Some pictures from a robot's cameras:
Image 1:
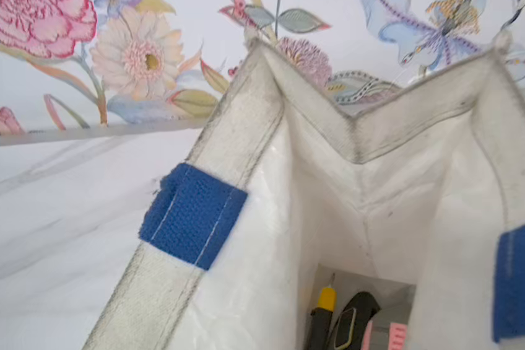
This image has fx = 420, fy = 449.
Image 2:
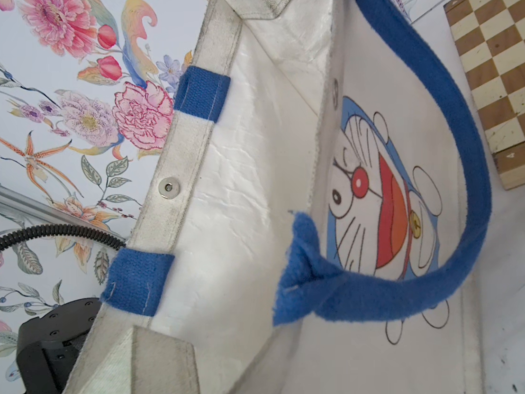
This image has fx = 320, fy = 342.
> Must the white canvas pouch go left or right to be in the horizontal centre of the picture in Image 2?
left
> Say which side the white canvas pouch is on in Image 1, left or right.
right
